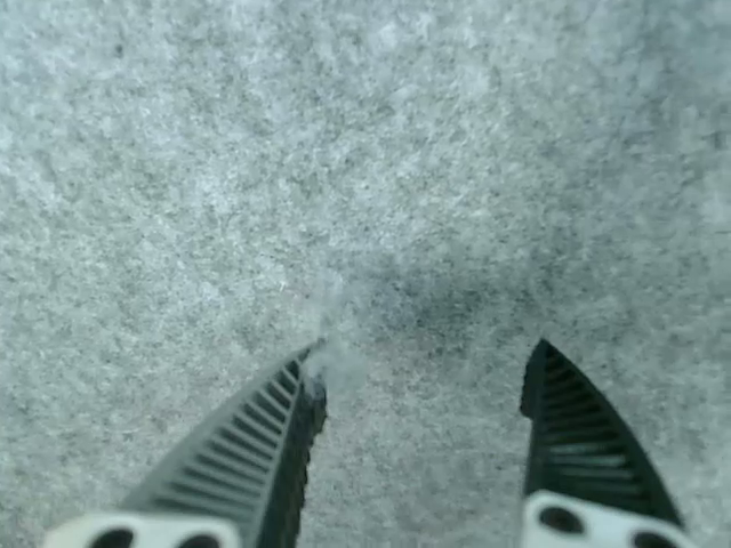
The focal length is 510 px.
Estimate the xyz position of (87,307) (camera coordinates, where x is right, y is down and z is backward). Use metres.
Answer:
(-0.080, 0.009, -0.150)

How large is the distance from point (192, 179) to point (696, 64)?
0.395 feet

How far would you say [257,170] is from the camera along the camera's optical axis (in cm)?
12.9

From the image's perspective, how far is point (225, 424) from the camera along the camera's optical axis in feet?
0.311

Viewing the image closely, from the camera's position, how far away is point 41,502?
0.194 meters

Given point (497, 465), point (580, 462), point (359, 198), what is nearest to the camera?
point (580, 462)

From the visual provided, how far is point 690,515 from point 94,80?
0.235 metres

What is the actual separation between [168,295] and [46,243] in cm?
3.4

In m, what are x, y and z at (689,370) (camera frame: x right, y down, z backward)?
(0.098, 0.029, -0.156)

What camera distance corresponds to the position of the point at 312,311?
14.9 centimetres

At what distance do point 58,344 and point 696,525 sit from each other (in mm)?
230

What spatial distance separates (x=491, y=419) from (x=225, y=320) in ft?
0.296

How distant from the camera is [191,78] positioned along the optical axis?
119 mm

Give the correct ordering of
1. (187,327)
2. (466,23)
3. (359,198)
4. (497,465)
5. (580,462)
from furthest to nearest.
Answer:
1. (497,465)
2. (187,327)
3. (359,198)
4. (466,23)
5. (580,462)

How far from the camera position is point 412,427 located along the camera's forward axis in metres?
0.171

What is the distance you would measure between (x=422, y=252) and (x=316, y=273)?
3.0 centimetres

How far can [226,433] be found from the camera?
0.304 ft

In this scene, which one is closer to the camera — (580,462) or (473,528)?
(580,462)

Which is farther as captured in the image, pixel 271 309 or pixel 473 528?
pixel 473 528

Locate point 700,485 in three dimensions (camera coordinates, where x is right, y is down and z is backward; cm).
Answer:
(11.8, 7.3, -18.0)

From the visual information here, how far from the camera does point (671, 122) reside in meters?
0.120

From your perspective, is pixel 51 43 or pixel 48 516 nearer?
pixel 51 43

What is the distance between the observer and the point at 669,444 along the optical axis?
171 millimetres
